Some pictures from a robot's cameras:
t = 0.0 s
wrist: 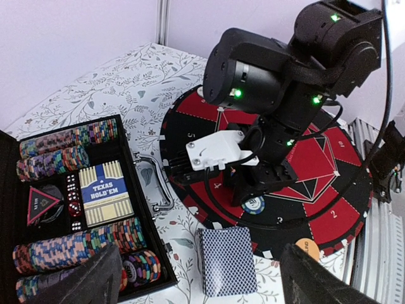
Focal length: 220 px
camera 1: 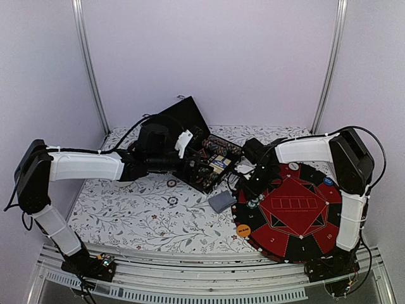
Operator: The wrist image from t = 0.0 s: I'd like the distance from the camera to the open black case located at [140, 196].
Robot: ~0.273 meters
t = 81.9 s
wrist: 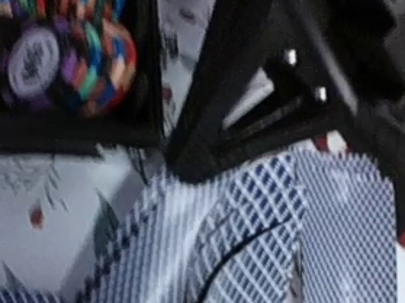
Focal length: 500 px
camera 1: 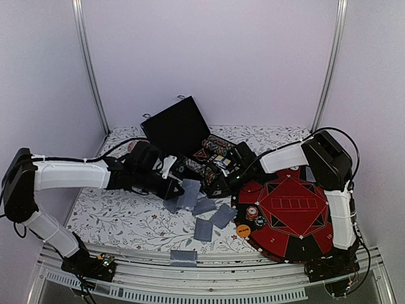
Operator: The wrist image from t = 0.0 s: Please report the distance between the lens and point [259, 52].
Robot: ~0.152 meters
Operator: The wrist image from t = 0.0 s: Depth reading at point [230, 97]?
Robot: ~0.168 meters
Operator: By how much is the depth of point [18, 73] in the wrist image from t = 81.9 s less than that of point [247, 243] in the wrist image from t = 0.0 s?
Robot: 0.062 meters
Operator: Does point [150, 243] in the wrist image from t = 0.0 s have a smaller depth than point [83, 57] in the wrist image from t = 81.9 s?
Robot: No
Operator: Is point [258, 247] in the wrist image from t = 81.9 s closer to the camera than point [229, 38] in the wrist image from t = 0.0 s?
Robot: No
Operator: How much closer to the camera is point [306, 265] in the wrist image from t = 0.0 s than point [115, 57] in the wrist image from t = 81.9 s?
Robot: 0.111 meters
